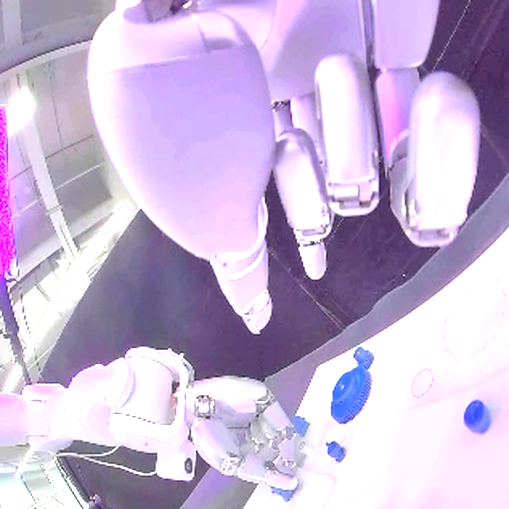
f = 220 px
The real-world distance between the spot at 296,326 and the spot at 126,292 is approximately 36.7 inches.
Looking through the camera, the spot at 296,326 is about 36.3 inches away.
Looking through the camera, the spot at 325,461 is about 7.6 inches away.
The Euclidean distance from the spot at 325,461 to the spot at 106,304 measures 51.1 inches.
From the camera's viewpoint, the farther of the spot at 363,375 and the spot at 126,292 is the spot at 126,292.
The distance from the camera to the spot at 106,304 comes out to 42.9 inches.
